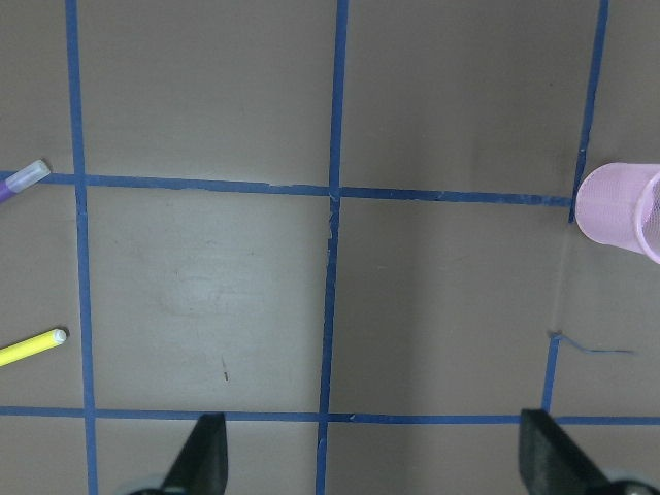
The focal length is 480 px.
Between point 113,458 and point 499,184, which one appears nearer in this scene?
point 499,184

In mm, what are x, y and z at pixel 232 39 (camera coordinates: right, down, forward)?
(-91, -190, 434)

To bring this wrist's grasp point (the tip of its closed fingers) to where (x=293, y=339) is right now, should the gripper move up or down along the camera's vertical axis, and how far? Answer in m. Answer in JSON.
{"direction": "down", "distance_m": 0.035}

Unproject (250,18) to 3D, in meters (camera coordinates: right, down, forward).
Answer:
(-0.075, -0.209, 0.432)

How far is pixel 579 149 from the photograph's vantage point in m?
0.469

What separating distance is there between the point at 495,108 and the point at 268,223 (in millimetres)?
244

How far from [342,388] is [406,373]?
0.069m

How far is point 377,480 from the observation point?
0.525 m

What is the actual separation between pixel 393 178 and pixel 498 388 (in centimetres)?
25.2

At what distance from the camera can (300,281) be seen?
0.479 m

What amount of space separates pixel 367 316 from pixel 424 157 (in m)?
0.168

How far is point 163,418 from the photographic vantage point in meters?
0.499

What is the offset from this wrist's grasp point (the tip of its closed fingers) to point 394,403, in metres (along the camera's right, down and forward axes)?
(0.053, 0.107, 0.349)

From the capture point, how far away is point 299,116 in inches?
17.69

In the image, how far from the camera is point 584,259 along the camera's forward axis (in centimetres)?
49.0

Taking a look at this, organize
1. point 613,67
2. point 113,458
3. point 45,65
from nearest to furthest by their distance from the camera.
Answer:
point 45,65, point 613,67, point 113,458

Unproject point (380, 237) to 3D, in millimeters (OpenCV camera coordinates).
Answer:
(47, -12, 475)

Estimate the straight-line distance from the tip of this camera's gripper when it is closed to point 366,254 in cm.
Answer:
32.2

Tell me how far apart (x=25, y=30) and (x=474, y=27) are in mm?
406

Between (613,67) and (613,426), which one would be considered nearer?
(613,67)

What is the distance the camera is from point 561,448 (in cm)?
12.0

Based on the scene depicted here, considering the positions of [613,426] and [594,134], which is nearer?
[594,134]

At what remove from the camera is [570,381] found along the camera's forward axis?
1.690ft

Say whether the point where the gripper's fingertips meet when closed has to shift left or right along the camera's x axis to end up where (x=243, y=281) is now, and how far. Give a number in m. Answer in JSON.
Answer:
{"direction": "left", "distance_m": 0.101}

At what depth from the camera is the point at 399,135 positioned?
18.02 inches

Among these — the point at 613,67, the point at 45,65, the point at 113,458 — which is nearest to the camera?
the point at 45,65

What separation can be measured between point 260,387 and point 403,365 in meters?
0.151
